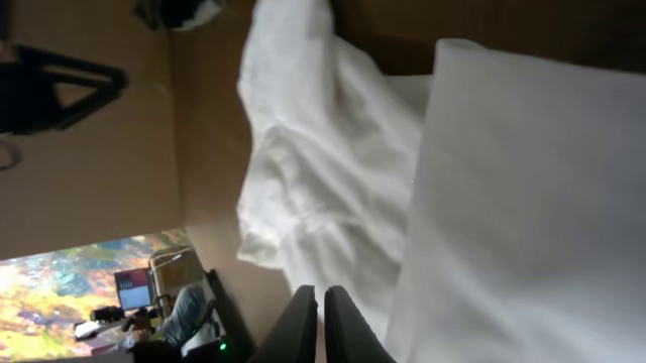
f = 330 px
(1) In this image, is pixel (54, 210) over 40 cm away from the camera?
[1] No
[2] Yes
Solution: 2
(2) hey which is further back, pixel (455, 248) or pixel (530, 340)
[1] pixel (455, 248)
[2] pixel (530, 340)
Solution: 1
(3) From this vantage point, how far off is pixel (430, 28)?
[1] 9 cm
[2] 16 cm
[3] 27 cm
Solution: 2
